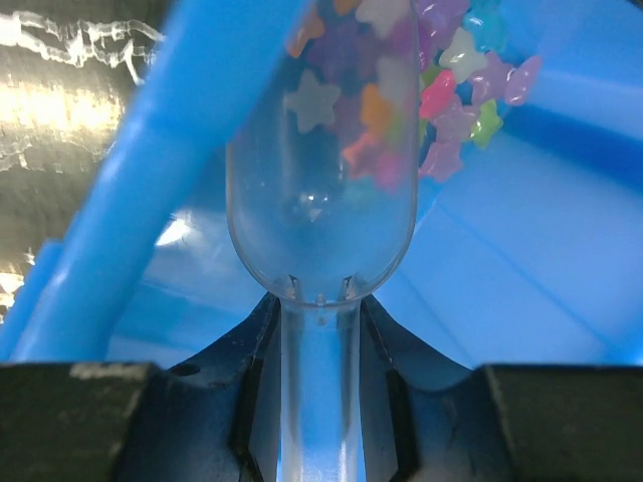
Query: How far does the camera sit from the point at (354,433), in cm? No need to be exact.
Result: 13
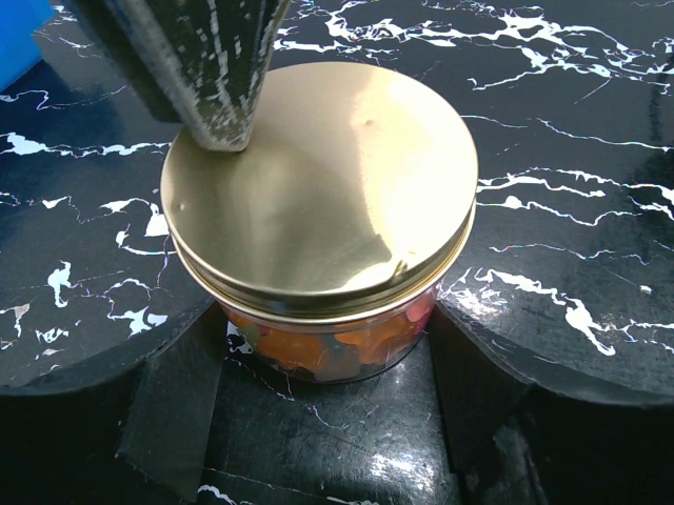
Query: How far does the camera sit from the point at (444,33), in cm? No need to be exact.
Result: 25
